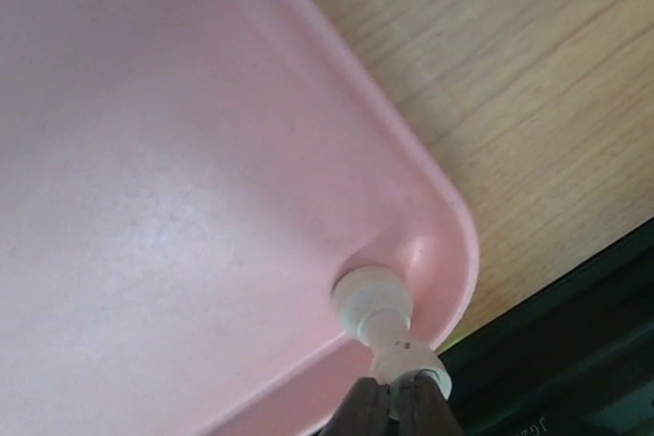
depth of the pink tray at (181, 157)
I need it in centimetres. Spell it out.
Answer: nine centimetres
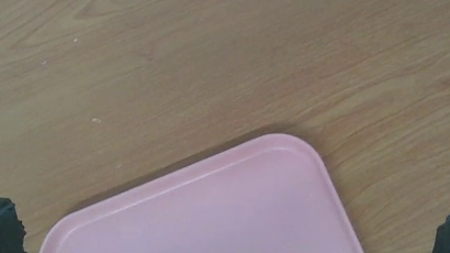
depth of the pink tray at (234, 251)
I need it in centimetres. Spell it out.
Answer: thirty centimetres
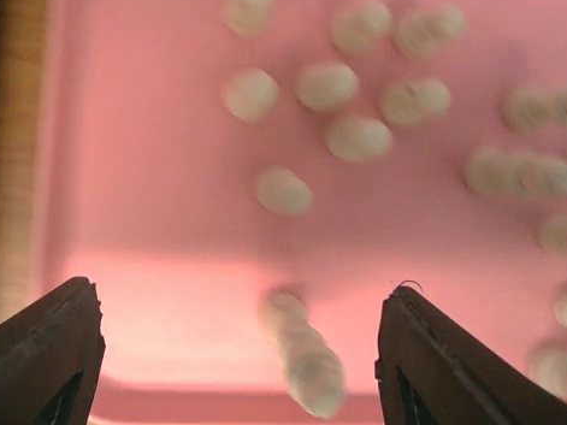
depth of the pink rectangular tray at (148, 212)
I need it in centimetres. Spell it out.
Answer: sixteen centimetres
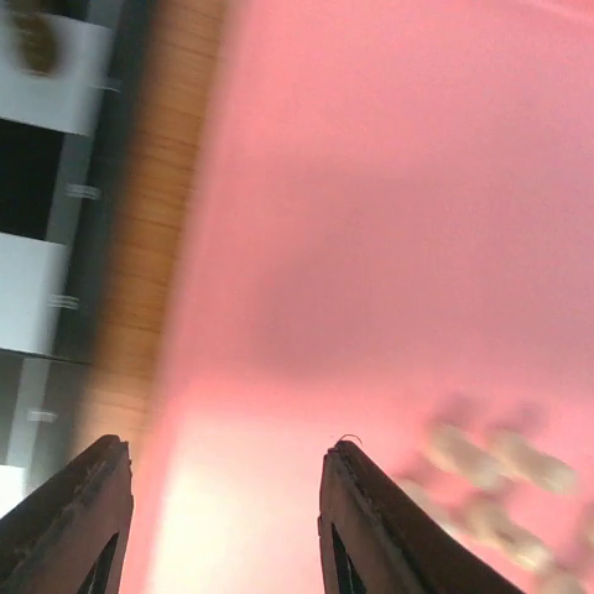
depth of the beige pawn at (524, 463)
I need it in centimetres. Spell it out.
Answer: sixteen centimetres
